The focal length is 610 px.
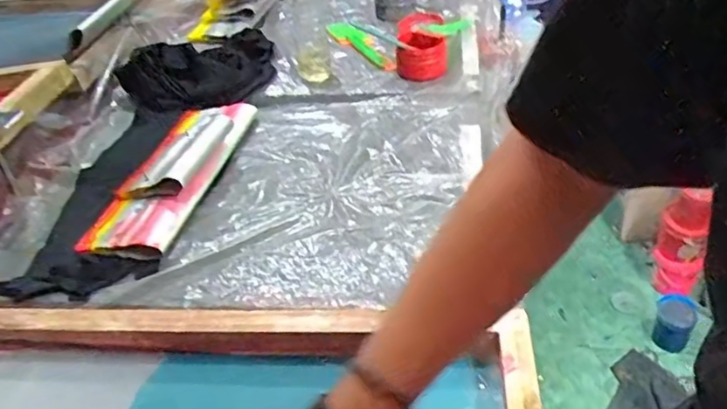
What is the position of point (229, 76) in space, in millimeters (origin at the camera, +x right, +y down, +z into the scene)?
(-255, -243, 1152)

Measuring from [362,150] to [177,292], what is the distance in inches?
13.86

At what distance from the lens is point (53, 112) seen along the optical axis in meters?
1.124

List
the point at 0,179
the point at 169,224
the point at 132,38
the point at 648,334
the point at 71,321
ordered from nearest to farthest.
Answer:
1. the point at 71,321
2. the point at 169,224
3. the point at 0,179
4. the point at 132,38
5. the point at 648,334

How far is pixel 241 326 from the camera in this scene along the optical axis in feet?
2.032

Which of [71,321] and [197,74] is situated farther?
[197,74]

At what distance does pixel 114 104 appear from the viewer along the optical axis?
1.169 metres

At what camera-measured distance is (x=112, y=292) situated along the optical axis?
29.01 inches

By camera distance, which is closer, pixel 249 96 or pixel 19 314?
pixel 19 314

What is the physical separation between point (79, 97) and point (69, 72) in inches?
3.88

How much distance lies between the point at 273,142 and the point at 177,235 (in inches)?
10.15

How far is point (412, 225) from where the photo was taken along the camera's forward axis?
0.776 m

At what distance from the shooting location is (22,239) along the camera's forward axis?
2.824ft

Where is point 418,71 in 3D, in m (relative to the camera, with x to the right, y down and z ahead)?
(0.099, -0.242, 1.104)

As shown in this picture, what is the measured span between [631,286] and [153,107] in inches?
57.80

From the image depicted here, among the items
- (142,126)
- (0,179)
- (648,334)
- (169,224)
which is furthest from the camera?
(648,334)

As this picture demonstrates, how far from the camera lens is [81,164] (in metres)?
0.974

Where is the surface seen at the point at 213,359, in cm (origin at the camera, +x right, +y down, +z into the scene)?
(-15.7, 16.2, 63.5)

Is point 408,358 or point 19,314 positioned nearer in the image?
point 408,358

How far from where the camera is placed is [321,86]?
1145 millimetres

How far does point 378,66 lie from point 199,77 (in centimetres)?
33.6

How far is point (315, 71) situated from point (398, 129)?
29.6 centimetres

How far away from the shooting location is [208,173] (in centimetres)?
88.7
